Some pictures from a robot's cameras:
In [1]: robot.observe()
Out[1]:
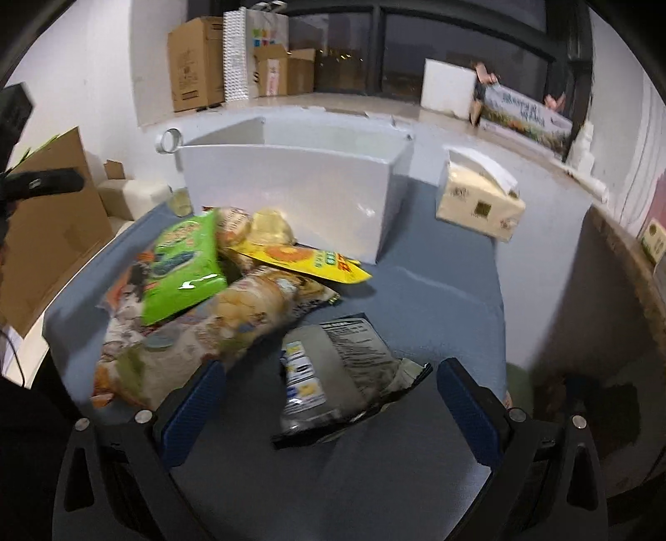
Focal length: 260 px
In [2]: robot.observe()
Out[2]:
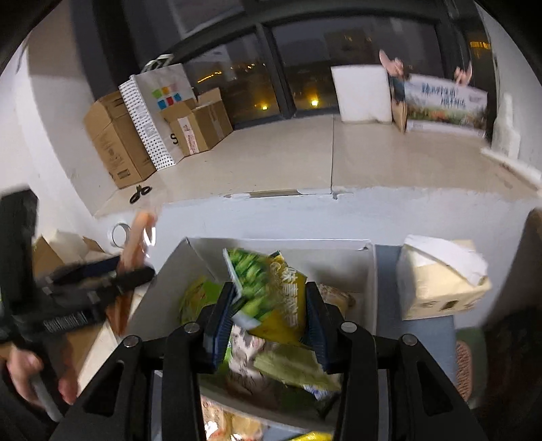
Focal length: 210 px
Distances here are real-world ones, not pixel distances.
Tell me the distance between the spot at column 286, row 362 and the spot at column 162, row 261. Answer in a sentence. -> distance from the spot at column 286, row 362 to the spot at column 162, row 261 is roughly 64.5 cm
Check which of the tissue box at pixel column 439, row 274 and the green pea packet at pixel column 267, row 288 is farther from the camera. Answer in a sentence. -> From the camera's viewpoint, the farther of the tissue box at pixel column 439, row 274 and the green pea packet at pixel column 267, row 288 is the tissue box.
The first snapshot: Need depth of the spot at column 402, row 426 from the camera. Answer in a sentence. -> Along the camera's viewing axis, the spot at column 402, row 426 is 16.5 cm out.
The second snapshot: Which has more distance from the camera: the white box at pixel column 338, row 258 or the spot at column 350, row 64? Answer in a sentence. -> Out of the spot at column 350, row 64 and the white box at pixel column 338, row 258, the one further from the camera is the spot at column 350, row 64.
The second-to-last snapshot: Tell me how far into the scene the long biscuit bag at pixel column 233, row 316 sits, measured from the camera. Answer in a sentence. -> The distance from the camera to the long biscuit bag at pixel column 233, row 316 is 15.8 cm.
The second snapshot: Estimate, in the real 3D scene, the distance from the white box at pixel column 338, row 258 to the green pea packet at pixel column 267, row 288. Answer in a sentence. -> The real-world distance between the white box at pixel column 338, row 258 and the green pea packet at pixel column 267, row 288 is approximately 17.2 cm.
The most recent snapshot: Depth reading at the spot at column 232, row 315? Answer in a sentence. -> The picture puts the spot at column 232, row 315 at a depth of 9.7 cm.
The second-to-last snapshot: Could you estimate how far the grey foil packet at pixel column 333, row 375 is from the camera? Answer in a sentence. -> The depth at the grey foil packet at pixel column 333, row 375 is 14.2 cm.
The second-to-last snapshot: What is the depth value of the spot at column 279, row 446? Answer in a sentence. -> The distance between the lens and the spot at column 279, row 446 is 13.2 cm.
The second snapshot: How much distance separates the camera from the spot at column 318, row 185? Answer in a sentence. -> The distance between the camera and the spot at column 318, row 185 comes out to 31.8 cm.
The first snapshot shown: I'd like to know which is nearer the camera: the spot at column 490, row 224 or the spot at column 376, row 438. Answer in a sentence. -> Comparing the spot at column 490, row 224 and the spot at column 376, row 438, the smaller distance from the camera belongs to the spot at column 376, row 438.
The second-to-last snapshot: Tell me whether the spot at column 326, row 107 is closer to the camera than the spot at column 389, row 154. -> No.
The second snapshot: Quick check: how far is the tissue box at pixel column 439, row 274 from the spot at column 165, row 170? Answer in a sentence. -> The estimated distance from the spot at column 165, row 170 to the tissue box at pixel column 439, row 274 is 81.2 cm.
